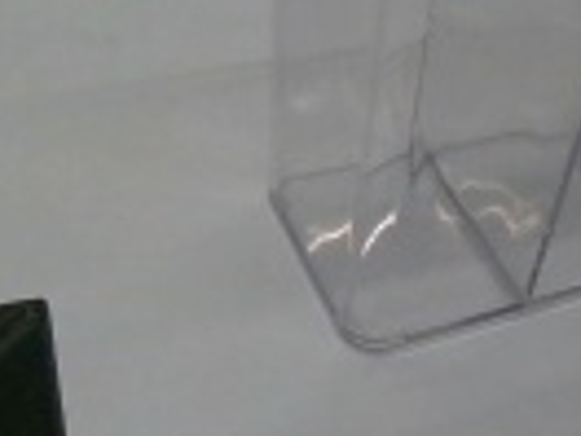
Between the spot at [517, 11] and the spot at [226, 411], the more distant from the lens is the spot at [226, 411].
The picture puts the spot at [72, 270] at a depth of twenty-two centimetres.
The z-distance from the camera to the spot at [77, 55] is twenty-eight centimetres.
Relative to the camera, the spot at [517, 147] sits at a depth of eighteen centimetres.
The range from the camera to the spot at [556, 134] is eighteen centimetres.
The distance from the spot at [517, 11] to the spot at [77, 55] is sixteen centimetres.
In camera coordinates, the spot at [411, 376] has a depth of twenty centimetres.
